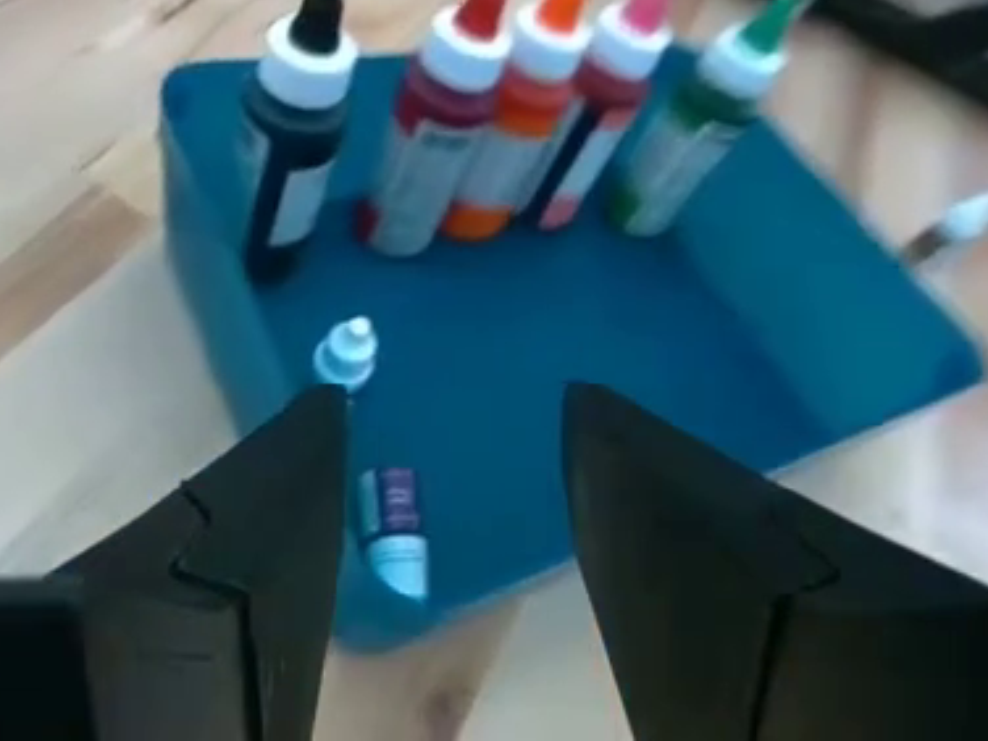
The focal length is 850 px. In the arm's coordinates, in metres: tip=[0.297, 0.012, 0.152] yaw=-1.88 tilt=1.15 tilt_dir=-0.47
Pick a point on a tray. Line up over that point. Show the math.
Tray: at (755, 321)
Going straight down, the gripper lands: below the picture
Error right in the picture ≈ 0.210 m
Error up in the picture ≈ 0.188 m
Picture right, in the arm's axes = (cos(yaw), sin(yaw)) = (cos(-1.88), sin(-1.88)) = (-0.304, -0.953)
Picture up, in the arm's axes = (-sin(yaw), cos(yaw)) = (0.953, -0.304)
Move = error right × picture right + error up × picture up = 0.210 × (-0.304, -0.953) + 0.188 × (0.953, -0.304) = (0.115, -0.257) m
Goal = tip + move = (0.297, 0.012) + (0.115, -0.257) = (0.412, -0.245) m
Distance to move = √(0.115² + (-0.257)²) = 0.282 m
Lined up before the move (within 0.02 m)? 0.282 ≥ 0.02, so no
